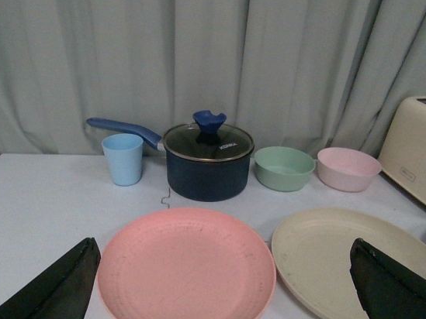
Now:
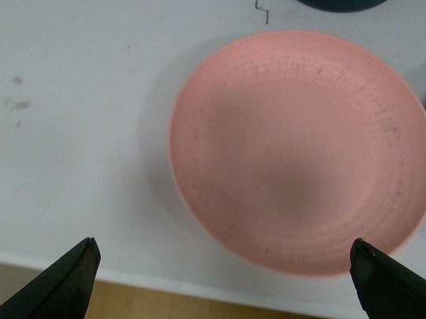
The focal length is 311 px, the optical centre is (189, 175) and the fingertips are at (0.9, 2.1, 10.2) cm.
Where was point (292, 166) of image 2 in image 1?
[186, 284]
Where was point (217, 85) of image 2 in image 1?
[134, 242]
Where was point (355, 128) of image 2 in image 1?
[227, 257]
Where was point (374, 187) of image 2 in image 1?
[245, 291]
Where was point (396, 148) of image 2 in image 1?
[254, 265]
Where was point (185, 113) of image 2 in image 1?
[111, 258]
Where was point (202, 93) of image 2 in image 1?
[124, 247]
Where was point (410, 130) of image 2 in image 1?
[259, 253]
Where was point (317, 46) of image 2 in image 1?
[196, 215]
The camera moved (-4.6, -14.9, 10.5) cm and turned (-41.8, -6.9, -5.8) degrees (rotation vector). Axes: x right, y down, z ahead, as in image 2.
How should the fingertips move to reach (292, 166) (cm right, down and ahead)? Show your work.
In image 1: (186, 284)
Lens distortion: small
Without the rotation = (186, 284) rotated by (41.8, 6.9, 5.8) degrees = (227, 48)
Shift in y = 48 - 166 = -118 px
Pixels from centre = 48 - 175 = -127 px
Depth = (focal length * move down - pixels from centre * move ahead) / shift = (311 * (-14.9) - (-127) * 10.5) / (-118) = (-4633.9 - (-1333.5)) / (-118) = -3300.4 / (-118) = 28.0 cm
Right of the camera = (x - centre x) * depth / focal length = (292 - 189) * 28.0 / 311 = 9.3 cm
Down from the camera = (y - centre y) * depth / focal length = (166 - 175) * 28.0 / 311 = -0.8 cm
Offset = (right, down, depth) - fingertips = (9.3, -0.8, 28.0) - (0.9, 2.1, 10.2) = (8.4, -2.9, 17.8) cm
Would closing now pinch that exact spot? no
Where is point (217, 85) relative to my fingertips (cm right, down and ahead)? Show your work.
In image 1: (134, 242)
Lens distortion: small
Without the rotation = (134, 242) rotated by (41.8, 6.9, 5.8) degrees = (175, -6)
Shift in y = -6 - 85 = -91 px
Pixels from centre = -6 - 175 = -181 px
Depth = (focal length * move down - pixels from centre * move ahead) / shift = (311 * (-14.9) - (-181) * 10.5) / (-91) = (-4633.9 - (-1900.5)) / (-91) = -2733.4 / (-91) = 30.0 cm
Right of the camera = (x - centre x) * depth / focal length = (217 - 189) * 30.0 / 311 = 2.7 cm
Down from the camera = (y - centre y) * depth / focal length = (85 - 175) * 30.0 / 311 = -8.7 cm
Offset = (right, down, depth) - fingertips = (2.7, -8.7, 30.0) - (0.9, 2.1, 10.2) = (1.8, -10.8, 19.8) cm
Would closing now pinch that exact spot? no
